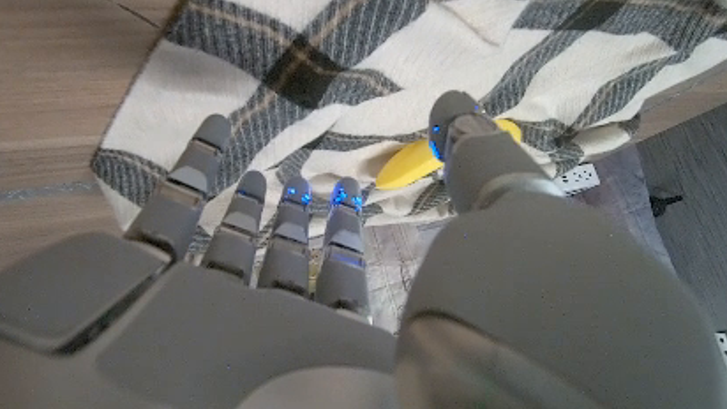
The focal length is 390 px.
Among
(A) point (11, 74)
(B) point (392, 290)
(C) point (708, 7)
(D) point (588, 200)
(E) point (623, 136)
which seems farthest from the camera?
(D) point (588, 200)

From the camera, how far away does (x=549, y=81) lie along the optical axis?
1.219 ft

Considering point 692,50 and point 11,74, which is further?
point 692,50

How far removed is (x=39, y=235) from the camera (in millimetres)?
378

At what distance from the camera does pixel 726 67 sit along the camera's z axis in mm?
549

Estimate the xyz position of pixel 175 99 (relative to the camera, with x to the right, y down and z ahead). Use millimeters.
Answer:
(-114, -59, 226)

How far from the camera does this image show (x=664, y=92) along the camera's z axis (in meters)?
0.576

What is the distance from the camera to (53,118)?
0.219 meters

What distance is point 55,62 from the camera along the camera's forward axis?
7.13 inches

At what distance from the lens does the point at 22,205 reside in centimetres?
30.7

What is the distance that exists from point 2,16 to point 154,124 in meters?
0.097

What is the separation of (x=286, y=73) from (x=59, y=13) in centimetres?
11.0

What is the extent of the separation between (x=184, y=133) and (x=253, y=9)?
0.106m

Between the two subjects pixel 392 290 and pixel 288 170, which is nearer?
pixel 288 170

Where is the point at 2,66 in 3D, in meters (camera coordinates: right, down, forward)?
(-0.176, -0.062, 0.172)

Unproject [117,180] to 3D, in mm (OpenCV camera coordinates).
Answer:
(-190, -17, 283)

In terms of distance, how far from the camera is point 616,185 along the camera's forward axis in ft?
3.208

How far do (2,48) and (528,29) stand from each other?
30.2cm

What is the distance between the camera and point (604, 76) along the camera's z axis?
1.283 ft

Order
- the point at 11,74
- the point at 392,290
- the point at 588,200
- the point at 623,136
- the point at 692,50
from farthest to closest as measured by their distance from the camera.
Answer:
the point at 588,200 → the point at 392,290 → the point at 623,136 → the point at 692,50 → the point at 11,74

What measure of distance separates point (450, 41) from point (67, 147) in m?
0.261

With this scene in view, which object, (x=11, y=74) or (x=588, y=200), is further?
(x=588, y=200)

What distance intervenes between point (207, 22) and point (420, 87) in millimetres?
172
